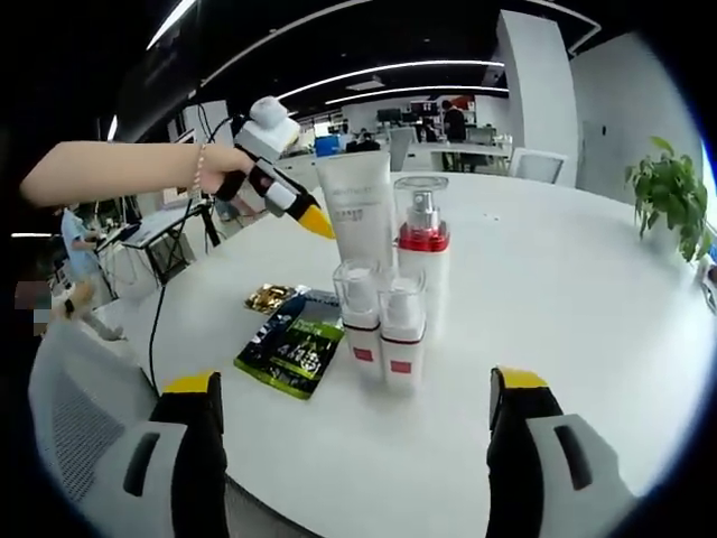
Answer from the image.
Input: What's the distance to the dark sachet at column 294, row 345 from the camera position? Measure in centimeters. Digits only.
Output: 25.9
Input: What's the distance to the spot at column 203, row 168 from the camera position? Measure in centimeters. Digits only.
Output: 22.7
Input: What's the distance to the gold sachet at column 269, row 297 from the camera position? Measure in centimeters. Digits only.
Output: 35.6
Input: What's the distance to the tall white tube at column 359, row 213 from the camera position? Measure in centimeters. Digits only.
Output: 18.5
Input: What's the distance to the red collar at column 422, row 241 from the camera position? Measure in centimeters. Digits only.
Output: 16.4
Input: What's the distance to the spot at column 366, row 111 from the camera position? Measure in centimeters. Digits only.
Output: 474.8
